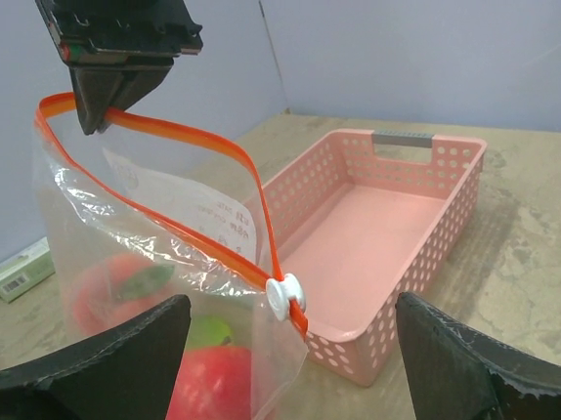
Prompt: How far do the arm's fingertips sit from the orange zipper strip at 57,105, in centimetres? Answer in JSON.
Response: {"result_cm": 20.6}

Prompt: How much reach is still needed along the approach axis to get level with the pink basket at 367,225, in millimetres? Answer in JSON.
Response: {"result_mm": 249}

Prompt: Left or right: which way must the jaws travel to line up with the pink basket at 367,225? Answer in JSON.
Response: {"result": "right"}

